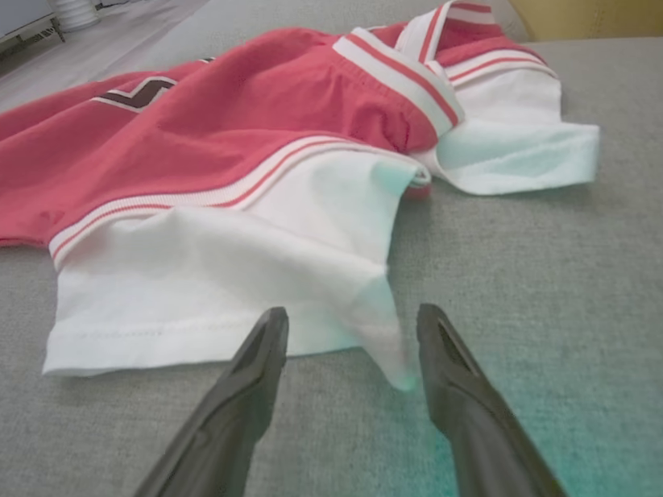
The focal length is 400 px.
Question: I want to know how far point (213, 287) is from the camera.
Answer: Approx. 142mm

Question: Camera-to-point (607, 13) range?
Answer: Approx. 411mm

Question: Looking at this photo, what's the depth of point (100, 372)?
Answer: Approx. 129mm

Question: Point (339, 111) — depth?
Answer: Approx. 183mm

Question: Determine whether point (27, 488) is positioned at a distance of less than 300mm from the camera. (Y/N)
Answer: Y

